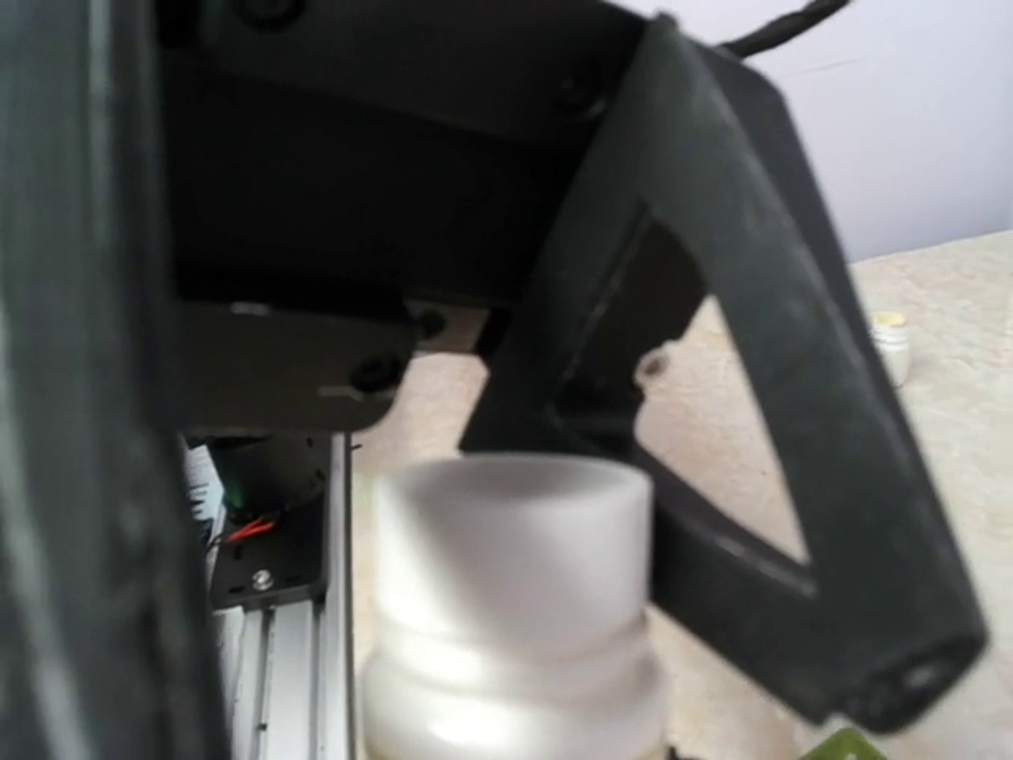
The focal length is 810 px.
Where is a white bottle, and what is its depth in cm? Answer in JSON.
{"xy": [515, 656], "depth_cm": 7.1}
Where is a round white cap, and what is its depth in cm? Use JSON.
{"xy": [515, 553], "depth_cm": 7.2}
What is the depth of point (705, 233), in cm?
8.4
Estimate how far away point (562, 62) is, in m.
0.091
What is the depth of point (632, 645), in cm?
7.6
